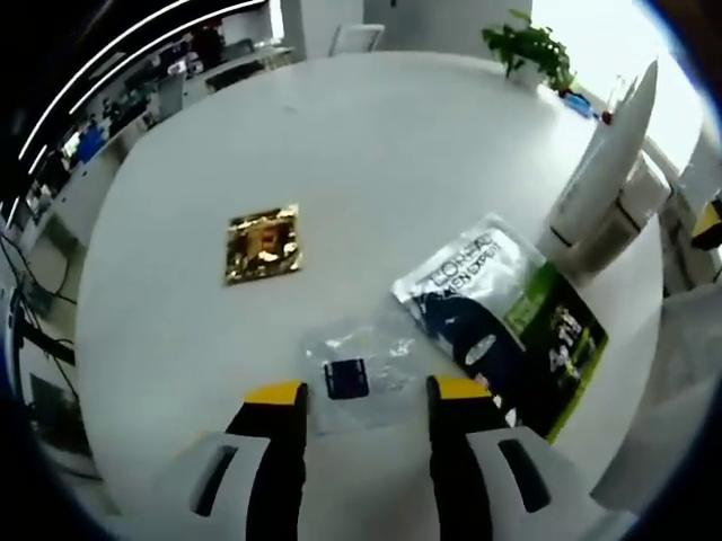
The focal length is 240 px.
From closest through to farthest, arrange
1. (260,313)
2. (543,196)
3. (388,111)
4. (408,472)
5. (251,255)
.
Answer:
1. (408,472)
2. (260,313)
3. (251,255)
4. (543,196)
5. (388,111)

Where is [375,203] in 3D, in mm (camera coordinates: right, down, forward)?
(7, -54, 190)

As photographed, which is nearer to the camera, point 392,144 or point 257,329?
point 257,329

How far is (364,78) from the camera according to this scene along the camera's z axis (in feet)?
1.364

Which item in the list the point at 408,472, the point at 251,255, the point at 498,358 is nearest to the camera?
the point at 408,472

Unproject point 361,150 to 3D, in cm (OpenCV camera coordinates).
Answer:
(-0.5, -12.8, 23.4)

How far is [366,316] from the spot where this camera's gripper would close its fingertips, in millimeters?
29

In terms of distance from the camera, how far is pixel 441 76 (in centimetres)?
45.7

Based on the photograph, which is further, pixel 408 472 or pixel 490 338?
pixel 490 338

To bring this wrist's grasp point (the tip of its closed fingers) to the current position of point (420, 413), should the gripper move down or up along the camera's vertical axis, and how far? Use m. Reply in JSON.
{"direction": "down", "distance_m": 0.028}

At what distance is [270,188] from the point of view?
0.207m

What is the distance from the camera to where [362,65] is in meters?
0.510

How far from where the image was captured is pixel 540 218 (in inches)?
7.21

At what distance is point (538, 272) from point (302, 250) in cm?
18.0

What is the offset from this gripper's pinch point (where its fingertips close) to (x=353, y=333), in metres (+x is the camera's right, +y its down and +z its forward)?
(-0.005, -0.013, 0.013)

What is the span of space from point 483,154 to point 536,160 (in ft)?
0.309

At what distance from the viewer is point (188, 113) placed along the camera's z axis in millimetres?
453

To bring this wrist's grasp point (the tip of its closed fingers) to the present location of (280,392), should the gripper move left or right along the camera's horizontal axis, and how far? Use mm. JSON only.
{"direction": "left", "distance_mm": 34}

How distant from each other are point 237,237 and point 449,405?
18.8 centimetres

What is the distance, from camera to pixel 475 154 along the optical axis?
233 mm

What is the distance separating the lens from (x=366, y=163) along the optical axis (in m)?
0.220

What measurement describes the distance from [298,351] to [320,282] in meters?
0.047

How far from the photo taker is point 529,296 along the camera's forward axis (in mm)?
140

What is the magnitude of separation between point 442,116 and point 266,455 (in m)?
0.396

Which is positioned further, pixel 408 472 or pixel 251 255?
pixel 251 255

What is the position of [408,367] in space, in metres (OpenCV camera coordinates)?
(0.024, 0.055, 0.126)

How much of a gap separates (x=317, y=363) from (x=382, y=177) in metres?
0.165
